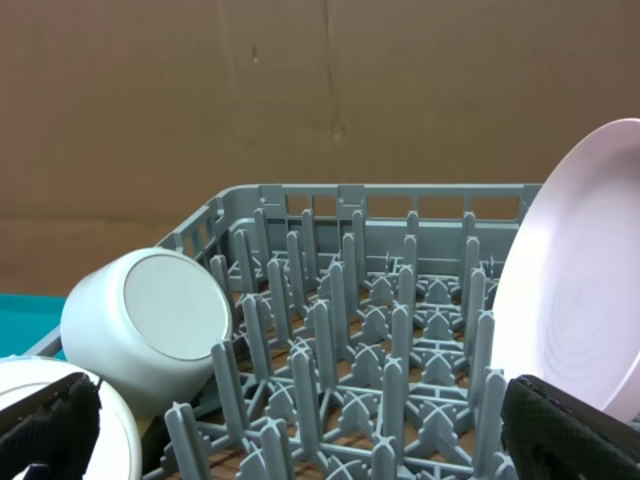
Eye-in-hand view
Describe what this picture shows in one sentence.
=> A grey plastic dish rack with upright prongs holds a pale pink dish on the right and a white cup on its side on the left, with another white rounded item at the lower left and dark gripper fingers at the lower edges.
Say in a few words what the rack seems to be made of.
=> Moulded plastic
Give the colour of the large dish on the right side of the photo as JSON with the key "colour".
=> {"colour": "pale pink"}
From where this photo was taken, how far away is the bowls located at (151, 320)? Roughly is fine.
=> 267 millimeters
